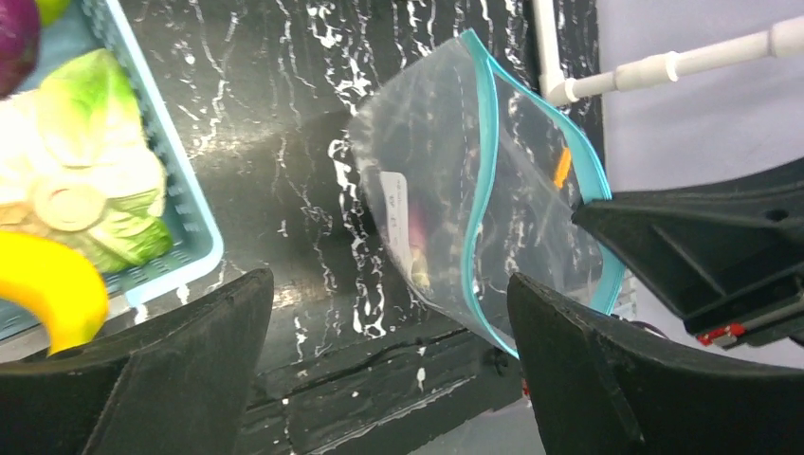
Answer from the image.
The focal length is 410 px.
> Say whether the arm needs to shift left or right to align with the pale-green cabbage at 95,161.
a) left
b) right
a) left
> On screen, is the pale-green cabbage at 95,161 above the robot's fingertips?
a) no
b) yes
b) yes
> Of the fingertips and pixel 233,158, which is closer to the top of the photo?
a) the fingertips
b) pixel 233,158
b) pixel 233,158
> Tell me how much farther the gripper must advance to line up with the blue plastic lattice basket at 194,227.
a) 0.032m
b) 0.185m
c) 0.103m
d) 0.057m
c) 0.103m
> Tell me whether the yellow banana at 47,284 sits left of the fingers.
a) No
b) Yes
b) Yes
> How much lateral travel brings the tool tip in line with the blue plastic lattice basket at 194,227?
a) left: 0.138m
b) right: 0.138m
a) left: 0.138m
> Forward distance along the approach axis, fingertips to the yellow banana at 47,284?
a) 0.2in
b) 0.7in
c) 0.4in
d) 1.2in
d) 1.2in
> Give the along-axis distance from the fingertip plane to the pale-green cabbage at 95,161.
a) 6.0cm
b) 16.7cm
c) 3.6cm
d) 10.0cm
d) 10.0cm
